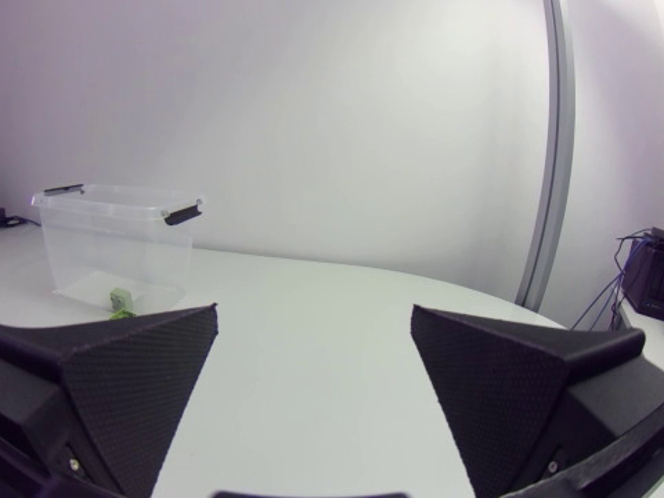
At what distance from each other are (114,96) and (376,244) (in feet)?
2.81

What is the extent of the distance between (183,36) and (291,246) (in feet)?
2.13

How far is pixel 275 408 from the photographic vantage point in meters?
0.30

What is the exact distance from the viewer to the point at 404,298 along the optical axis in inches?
25.10

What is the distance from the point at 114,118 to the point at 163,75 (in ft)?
0.63

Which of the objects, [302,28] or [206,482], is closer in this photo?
[206,482]

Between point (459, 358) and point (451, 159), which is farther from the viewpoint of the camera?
point (451, 159)

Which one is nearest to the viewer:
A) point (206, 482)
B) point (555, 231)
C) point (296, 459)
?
point (206, 482)

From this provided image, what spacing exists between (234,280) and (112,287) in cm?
26.1

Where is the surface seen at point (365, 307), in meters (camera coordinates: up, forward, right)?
(-0.108, 0.572, 0.063)

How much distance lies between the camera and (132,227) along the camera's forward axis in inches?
13.66

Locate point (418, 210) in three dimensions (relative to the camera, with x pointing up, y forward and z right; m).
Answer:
(0.099, 0.808, 0.229)

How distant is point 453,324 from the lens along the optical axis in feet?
0.26

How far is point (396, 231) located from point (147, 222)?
623 mm

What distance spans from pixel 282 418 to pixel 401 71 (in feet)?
2.57

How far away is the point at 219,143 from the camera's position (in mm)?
722

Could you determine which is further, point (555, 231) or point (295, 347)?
point (555, 231)

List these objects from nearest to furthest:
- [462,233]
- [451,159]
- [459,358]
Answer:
[459,358] → [451,159] → [462,233]

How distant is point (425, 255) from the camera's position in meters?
0.84

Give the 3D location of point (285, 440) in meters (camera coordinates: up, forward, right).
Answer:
(-0.184, 0.258, -0.042)

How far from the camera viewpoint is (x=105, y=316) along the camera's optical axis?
0.39 meters

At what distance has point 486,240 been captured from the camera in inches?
33.30

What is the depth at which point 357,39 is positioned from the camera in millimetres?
668
